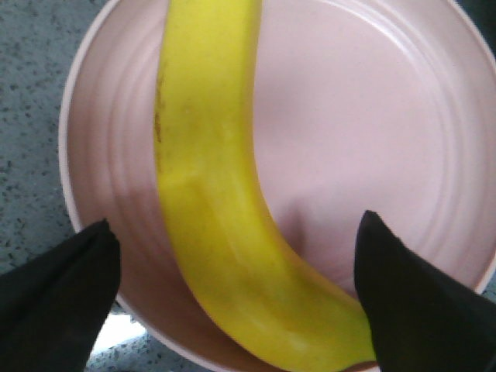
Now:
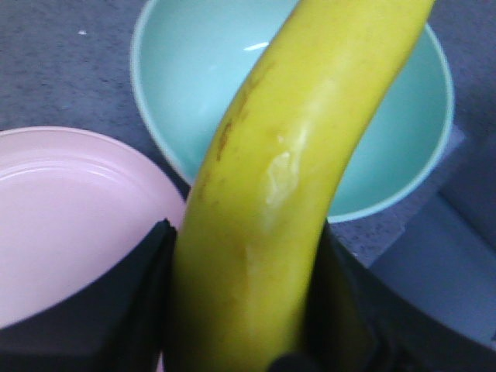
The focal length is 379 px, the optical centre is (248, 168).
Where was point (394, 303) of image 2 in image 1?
on the gripper
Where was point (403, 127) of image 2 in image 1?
out of view
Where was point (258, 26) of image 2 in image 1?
out of view
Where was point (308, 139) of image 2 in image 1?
moved
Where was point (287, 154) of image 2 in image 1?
moved
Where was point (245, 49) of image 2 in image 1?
out of view
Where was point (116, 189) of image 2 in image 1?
[415, 61]
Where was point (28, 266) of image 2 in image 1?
[295, 125]
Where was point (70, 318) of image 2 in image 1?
on the gripper
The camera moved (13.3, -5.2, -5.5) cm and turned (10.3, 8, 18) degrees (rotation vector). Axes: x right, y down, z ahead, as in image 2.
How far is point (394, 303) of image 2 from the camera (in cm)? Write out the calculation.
Match in image 1: it moves with the camera, so can't triangulate
Depth by eye ≈ 8.0 cm
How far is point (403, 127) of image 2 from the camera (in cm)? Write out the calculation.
Match in image 1: out of view, so can't triangulate
Depth by eye ≈ 26.3 cm
